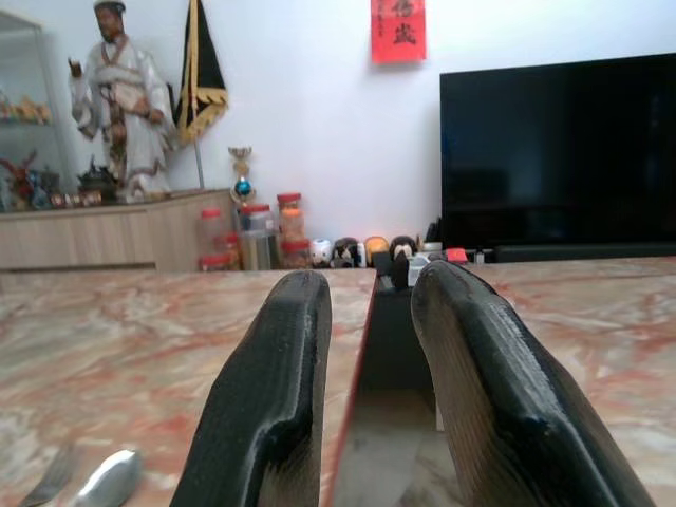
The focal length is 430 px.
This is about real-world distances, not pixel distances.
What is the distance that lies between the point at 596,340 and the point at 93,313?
2.608ft

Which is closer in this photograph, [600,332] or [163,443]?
[163,443]

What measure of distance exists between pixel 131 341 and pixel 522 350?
0.655 meters

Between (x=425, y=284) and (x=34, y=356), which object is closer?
(x=425, y=284)

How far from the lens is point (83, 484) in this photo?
33.5 cm

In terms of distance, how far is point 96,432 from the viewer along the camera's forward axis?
40.3 centimetres

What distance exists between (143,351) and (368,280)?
1.385 feet

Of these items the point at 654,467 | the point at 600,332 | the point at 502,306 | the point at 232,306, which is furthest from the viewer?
the point at 232,306

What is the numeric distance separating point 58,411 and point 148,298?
408mm

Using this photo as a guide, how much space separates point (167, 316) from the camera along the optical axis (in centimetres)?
71.7

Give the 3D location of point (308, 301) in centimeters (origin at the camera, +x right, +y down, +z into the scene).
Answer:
(-0.6, 0.8, 8.1)

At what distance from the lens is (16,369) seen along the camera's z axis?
0.554 metres

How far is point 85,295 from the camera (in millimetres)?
895

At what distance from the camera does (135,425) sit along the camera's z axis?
411 millimetres

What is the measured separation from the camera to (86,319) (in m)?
0.738

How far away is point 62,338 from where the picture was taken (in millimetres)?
650

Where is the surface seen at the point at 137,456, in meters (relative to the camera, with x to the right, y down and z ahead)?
(-0.172, 0.168, 0.361)
